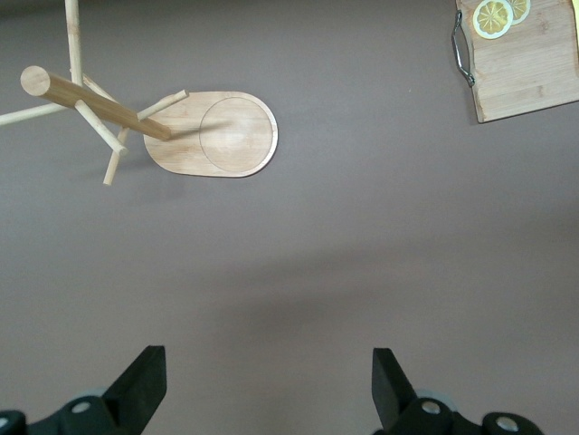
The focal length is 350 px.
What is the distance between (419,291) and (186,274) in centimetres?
39.8

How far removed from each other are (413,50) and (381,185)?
0.22 metres

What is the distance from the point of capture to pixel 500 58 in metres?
0.54

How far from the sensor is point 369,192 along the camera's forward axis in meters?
0.58

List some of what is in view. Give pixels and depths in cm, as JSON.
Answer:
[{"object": "rack", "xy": [217, 134], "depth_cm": 56.6}]

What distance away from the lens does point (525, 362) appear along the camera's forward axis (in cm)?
60.8

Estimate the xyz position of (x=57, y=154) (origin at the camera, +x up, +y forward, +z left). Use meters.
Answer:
(0.111, 0.578, 0.391)

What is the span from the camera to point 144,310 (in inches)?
23.80

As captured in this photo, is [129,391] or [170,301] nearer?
[129,391]

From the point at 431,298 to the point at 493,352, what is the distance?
14.8 centimetres

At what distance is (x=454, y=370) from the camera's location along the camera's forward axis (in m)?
0.61

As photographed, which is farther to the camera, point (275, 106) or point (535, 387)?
point (535, 387)

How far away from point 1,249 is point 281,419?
0.57 meters

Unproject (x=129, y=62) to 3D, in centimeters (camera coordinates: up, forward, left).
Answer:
(25.7, 56.2, 26.3)

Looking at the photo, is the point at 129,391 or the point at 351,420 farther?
the point at 351,420

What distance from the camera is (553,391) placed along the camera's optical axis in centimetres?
61.3

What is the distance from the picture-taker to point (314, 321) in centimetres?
60.4

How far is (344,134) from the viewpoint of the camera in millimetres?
572
